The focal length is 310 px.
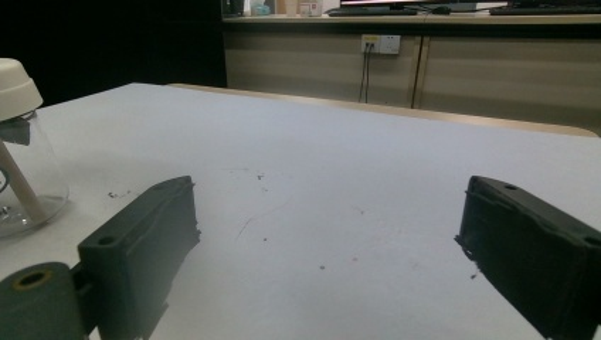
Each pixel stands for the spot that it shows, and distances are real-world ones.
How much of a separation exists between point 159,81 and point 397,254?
44.59 inches

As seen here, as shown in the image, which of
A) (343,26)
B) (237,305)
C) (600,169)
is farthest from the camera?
(343,26)

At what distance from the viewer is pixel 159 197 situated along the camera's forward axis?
8.3 cm

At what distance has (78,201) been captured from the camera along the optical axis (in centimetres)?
26.3

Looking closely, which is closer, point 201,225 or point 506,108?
point 201,225

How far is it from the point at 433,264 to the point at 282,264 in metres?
0.10

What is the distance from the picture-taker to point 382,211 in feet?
0.80

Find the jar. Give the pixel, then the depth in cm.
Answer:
(21,163), 21.1 cm

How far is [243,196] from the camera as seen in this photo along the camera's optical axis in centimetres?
26.7

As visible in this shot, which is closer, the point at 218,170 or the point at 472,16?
the point at 218,170

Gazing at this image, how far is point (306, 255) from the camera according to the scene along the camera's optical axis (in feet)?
0.67

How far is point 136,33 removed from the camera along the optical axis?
98.7 cm

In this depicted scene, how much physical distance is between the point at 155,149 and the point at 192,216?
11.52 inches

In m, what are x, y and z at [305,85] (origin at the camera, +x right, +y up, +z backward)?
(0.029, 0.448, -1.643)

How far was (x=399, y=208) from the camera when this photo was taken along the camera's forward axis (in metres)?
0.25

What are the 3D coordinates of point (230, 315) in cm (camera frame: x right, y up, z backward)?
(-3.7, -7.8, -16.5)

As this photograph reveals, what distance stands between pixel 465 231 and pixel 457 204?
0.18 metres

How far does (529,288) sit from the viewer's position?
0.238ft
